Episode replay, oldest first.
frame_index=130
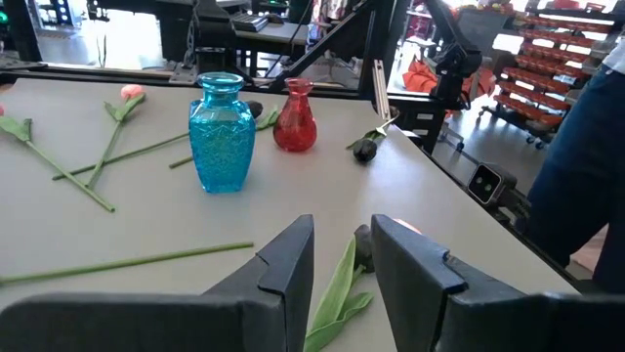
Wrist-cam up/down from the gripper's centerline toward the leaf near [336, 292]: down
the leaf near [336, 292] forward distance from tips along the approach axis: 10.5 cm
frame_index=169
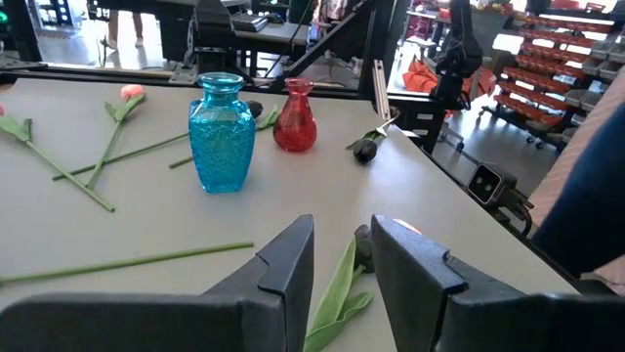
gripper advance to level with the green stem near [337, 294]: 10.4 cm
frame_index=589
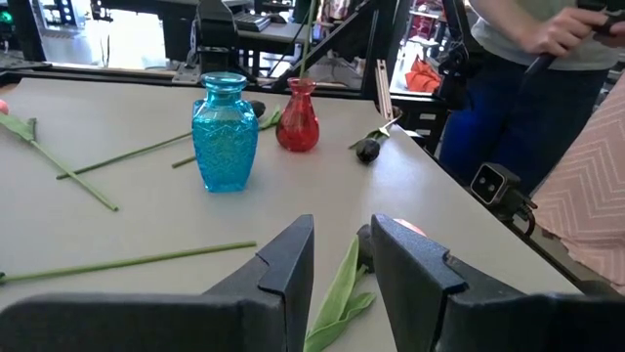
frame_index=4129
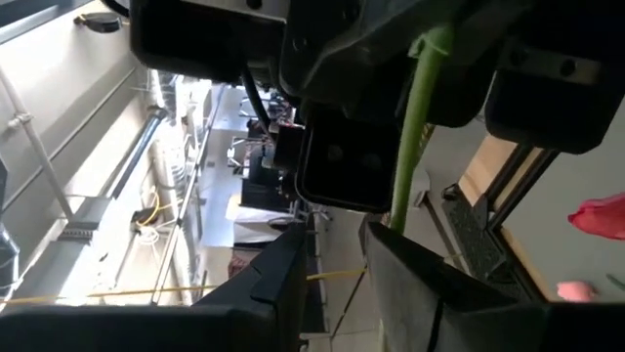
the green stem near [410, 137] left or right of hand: right
